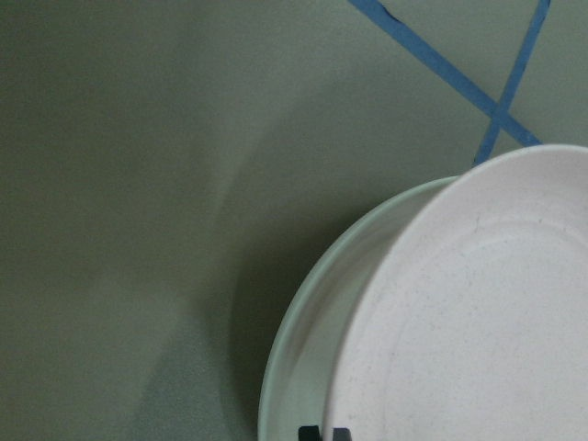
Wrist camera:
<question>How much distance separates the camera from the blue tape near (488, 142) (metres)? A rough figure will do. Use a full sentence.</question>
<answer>Measured from the camera, the blue tape near (488, 142) is 0.24 m away.</answer>
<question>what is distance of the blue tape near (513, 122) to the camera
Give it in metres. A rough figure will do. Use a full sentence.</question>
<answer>The depth of the blue tape near (513, 122) is 0.25 m.</answer>
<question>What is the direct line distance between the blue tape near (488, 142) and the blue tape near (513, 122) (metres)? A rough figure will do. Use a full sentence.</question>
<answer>The segment joining the blue tape near (488, 142) and the blue tape near (513, 122) has a length of 0.02 m.</answer>
